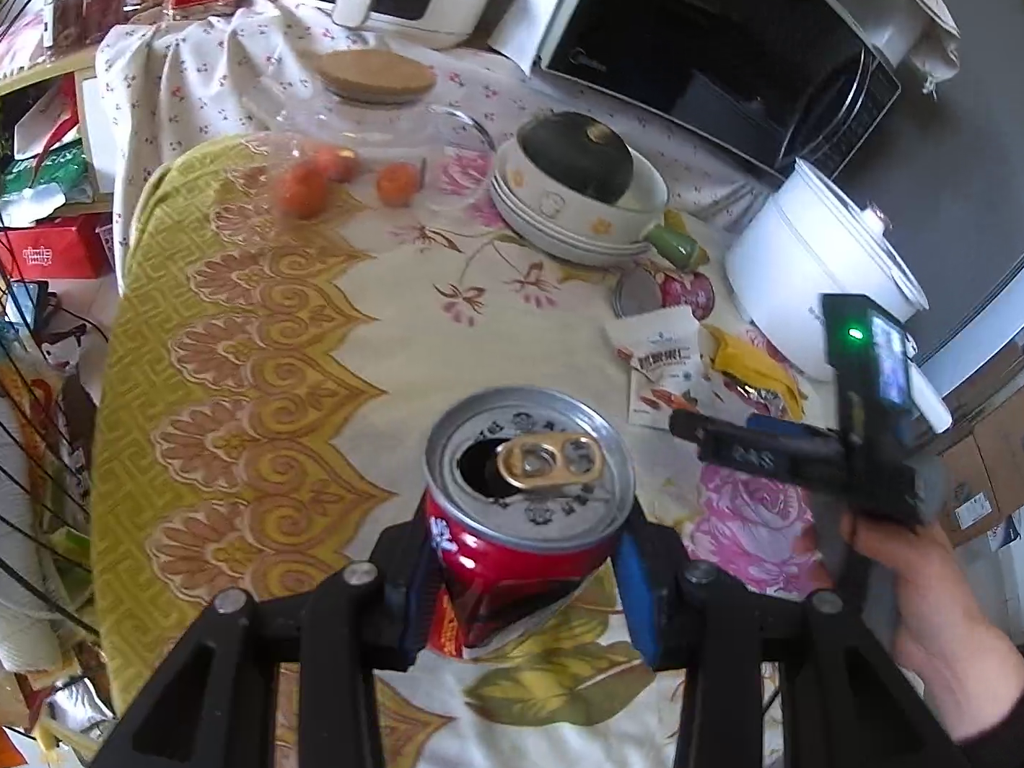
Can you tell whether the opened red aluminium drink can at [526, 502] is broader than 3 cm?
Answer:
Yep.
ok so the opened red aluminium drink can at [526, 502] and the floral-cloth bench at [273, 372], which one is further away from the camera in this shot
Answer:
The floral-cloth bench.
